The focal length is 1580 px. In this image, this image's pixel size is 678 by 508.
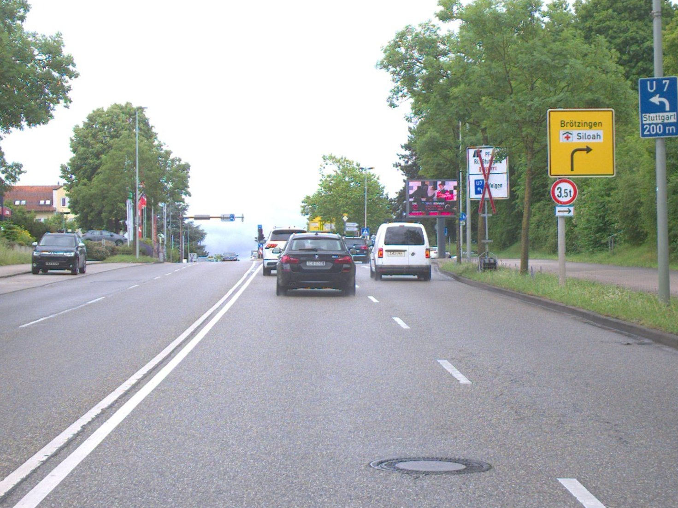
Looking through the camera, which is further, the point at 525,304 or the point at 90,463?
the point at 525,304

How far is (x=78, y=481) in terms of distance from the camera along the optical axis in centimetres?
944

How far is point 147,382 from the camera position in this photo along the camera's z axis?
15.5 metres

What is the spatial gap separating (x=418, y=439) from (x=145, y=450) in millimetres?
2033

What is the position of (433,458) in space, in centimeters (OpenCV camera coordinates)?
(62, 134, 1041)

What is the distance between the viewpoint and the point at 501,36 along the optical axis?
4002cm

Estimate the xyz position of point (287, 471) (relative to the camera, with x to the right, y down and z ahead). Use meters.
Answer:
(-0.32, 1.34, 9.79)

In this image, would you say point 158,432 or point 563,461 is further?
point 158,432

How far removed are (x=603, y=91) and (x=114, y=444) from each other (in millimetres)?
29536

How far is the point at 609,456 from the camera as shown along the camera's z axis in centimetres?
1070

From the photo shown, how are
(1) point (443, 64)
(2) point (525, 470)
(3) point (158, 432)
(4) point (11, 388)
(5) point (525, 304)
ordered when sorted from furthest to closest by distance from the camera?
(1) point (443, 64) > (5) point (525, 304) > (4) point (11, 388) > (3) point (158, 432) > (2) point (525, 470)

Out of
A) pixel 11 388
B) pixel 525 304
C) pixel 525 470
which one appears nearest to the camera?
pixel 525 470

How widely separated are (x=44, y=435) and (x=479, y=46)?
30.2m

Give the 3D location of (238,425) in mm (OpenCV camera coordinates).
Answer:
(-772, 1308, 12096)

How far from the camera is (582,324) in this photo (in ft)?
82.5

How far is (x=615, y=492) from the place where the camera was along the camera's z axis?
368 inches

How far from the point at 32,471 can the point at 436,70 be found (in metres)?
40.4

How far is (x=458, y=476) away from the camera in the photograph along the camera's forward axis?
9717 mm

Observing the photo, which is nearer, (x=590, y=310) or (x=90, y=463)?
(x=90, y=463)

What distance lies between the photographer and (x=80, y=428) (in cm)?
1195

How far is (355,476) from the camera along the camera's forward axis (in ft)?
31.8

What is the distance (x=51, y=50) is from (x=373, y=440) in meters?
29.3

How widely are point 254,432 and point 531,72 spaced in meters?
31.9
